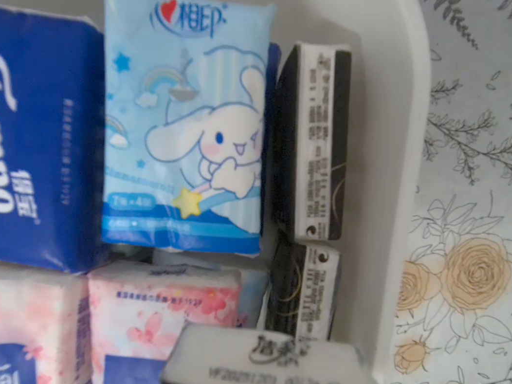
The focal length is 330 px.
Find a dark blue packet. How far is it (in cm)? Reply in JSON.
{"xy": [18, 65], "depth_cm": 9.5}
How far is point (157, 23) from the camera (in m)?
0.093
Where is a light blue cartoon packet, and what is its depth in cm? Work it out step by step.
Position in the image: (184, 47)
Endpoints: (106, 114), (263, 124)
Span in pixels = sqrt((263 - 106)^2 + (124 - 114)^2) = 157 px
Physical span: about 4.7 cm
Distance = focal length * physical span / span in pixels = 330 * 4.7 / 157 = 9.9 cm
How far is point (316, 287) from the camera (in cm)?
12.3
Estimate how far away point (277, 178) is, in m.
0.128
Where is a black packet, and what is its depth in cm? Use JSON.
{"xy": [313, 88], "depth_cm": 11.2}
